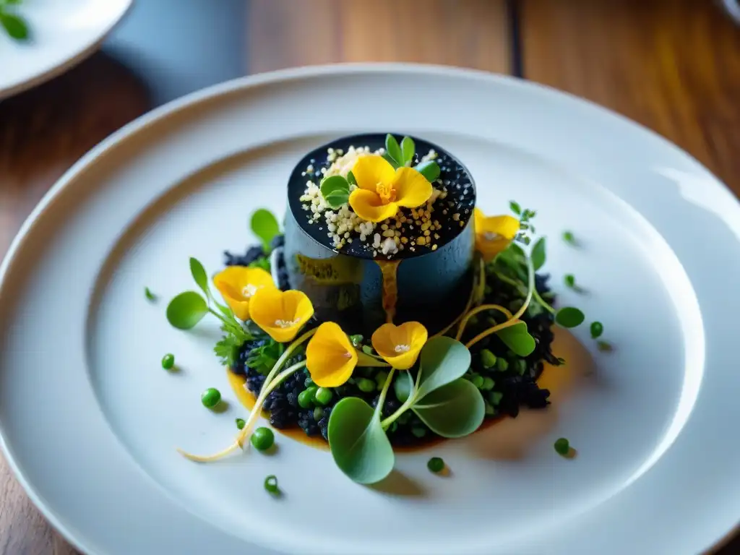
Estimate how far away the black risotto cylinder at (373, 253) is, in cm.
39.3
